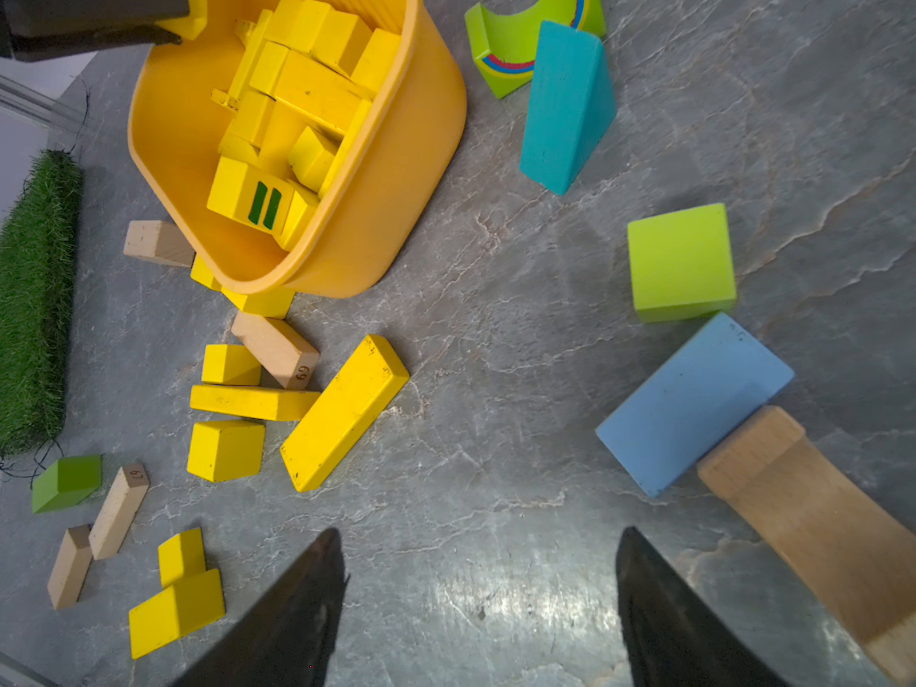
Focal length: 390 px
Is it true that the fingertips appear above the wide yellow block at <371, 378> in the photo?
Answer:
No.
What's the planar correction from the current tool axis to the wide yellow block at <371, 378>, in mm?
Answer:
Left 56 millimetres / down 22 millimetres.
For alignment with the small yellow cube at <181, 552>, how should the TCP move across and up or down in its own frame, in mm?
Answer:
Left 205 millimetres / down 157 millimetres.
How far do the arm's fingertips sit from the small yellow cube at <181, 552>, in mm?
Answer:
Approx. 281 millimetres.
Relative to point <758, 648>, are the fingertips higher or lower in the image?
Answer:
Higher.
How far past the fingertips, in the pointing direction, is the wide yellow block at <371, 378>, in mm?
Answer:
Approx. 109 millimetres.
